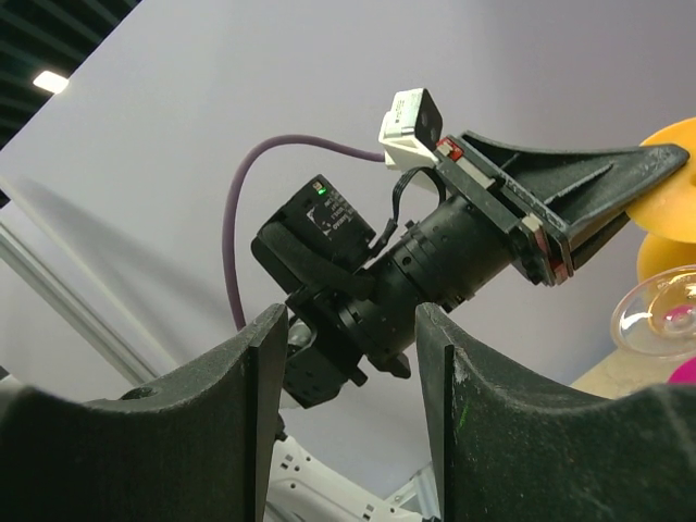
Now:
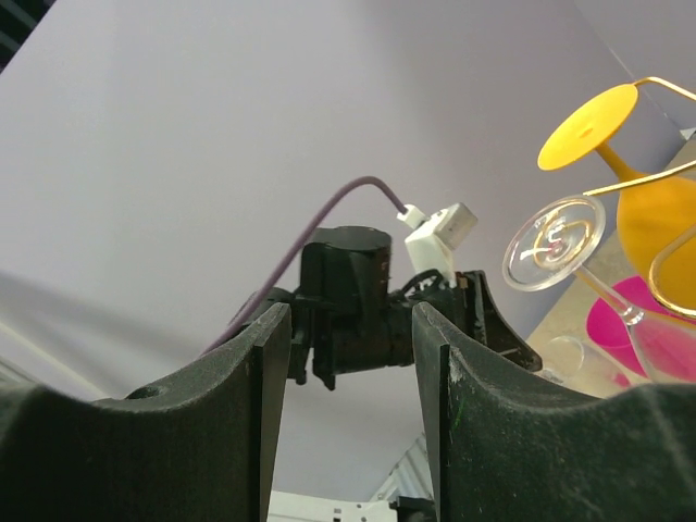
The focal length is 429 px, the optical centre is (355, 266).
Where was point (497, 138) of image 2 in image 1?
hidden
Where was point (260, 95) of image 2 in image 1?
[357, 81]
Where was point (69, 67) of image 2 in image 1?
[180, 27]
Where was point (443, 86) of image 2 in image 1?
[546, 101]
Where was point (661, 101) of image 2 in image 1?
out of view
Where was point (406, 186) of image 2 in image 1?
hidden
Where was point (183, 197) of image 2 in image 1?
[263, 170]
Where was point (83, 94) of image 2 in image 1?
[188, 54]
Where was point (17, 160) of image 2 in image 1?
[118, 109]
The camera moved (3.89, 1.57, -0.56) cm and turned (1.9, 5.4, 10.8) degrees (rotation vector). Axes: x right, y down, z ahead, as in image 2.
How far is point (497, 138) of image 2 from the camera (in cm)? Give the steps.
Same point in image 1: hidden, so can't triangulate
Depth ≈ 73.2 cm
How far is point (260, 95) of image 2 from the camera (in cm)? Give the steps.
Same point in image 1: (357, 81)
Lens distortion: small
With the camera's turn undone = (357, 81) rotated by (-1.9, -5.4, -10.8) degrees = (284, 103)
Parallax in x = 284 − 260 = 24 px
Pixels from centre = 284 − 355 = -71 px
Depth = (focal length × move right − pixels from centre × move ahead) ÷ parallax = (429 × 3.89 − (-71) × (-0.56)) ÷ 24 = (1668.81 − 39.76) ÷ 24 = 1629.05 ÷ 24 = 67.9 cm
